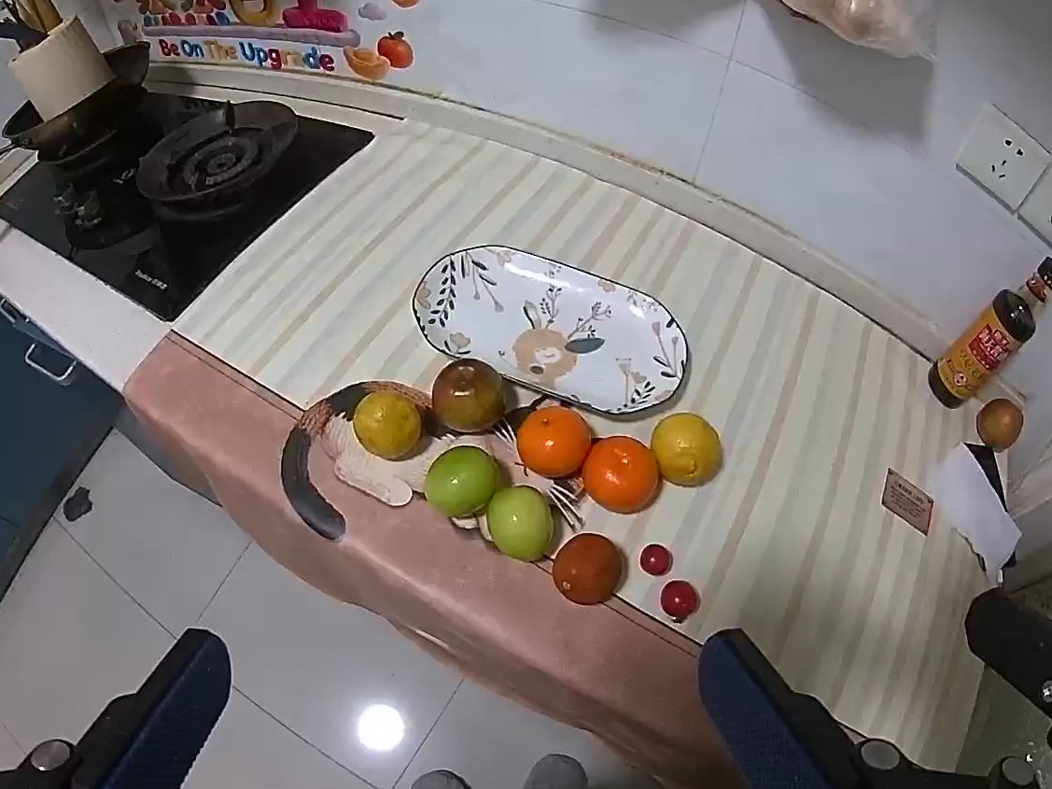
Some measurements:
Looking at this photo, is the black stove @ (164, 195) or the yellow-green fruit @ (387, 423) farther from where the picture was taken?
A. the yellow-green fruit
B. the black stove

B. the black stove

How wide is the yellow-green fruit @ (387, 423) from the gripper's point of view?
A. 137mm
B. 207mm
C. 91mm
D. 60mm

D. 60mm

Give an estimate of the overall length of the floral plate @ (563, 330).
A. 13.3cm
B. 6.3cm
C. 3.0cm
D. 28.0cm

D. 28.0cm

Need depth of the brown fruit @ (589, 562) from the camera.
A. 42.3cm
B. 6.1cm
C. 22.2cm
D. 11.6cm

A. 42.3cm

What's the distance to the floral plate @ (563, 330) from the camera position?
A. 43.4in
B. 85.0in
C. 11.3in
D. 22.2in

D. 22.2in

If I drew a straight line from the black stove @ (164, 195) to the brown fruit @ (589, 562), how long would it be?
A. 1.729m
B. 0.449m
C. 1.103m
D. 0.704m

D. 0.704m

